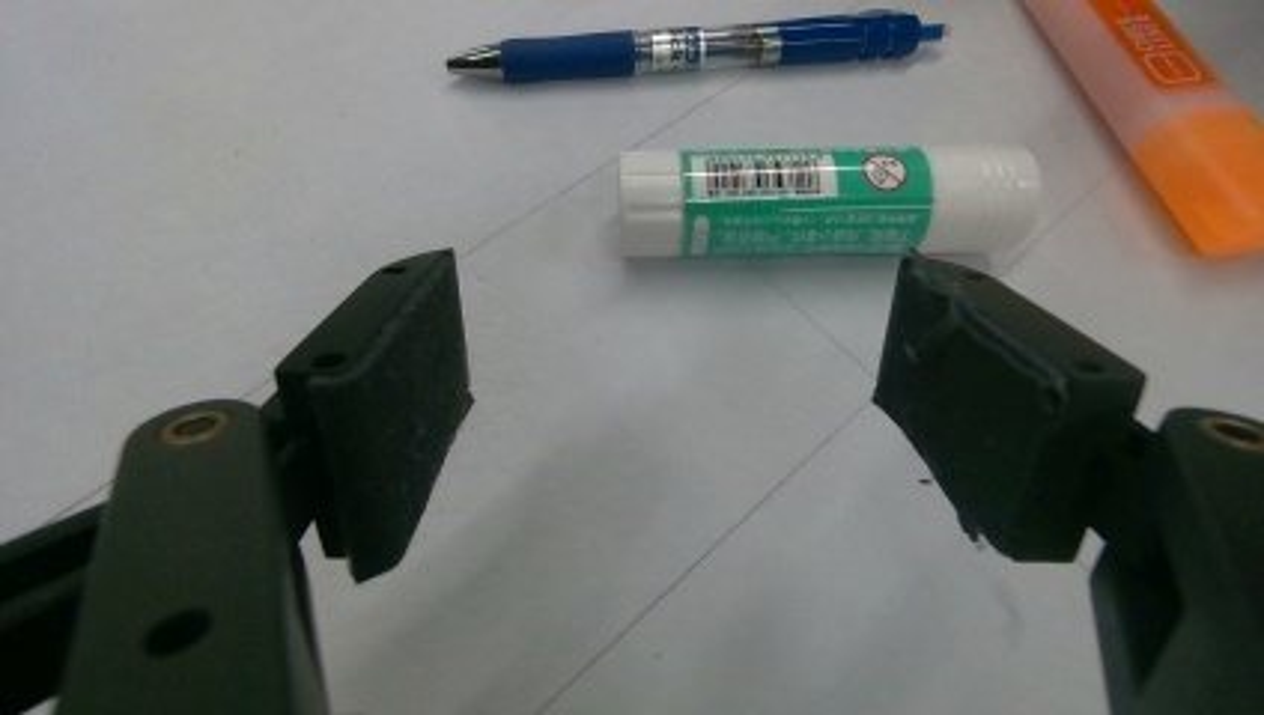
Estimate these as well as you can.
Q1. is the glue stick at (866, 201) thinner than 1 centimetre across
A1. no

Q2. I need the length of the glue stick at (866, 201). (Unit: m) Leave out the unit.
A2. 0.095

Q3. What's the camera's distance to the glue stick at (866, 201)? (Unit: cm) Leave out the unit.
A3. 14.5

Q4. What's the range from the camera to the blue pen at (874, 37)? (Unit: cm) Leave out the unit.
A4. 19.0

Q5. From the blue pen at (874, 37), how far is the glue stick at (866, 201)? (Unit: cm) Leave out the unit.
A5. 7.7

